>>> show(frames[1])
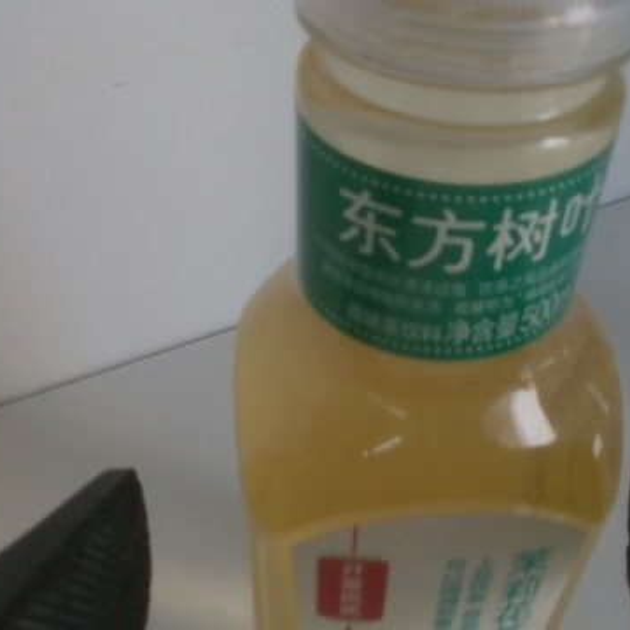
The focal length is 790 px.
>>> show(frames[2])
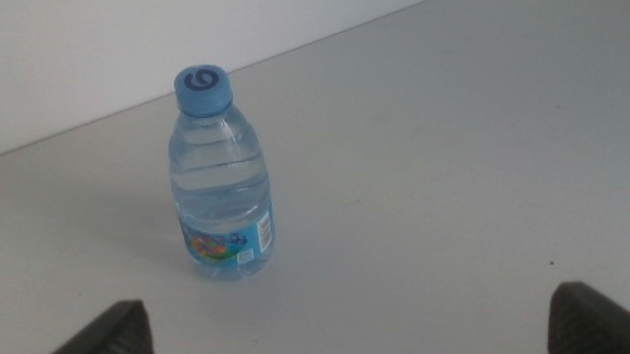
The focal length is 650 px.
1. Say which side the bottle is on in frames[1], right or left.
right
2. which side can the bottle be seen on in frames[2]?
left
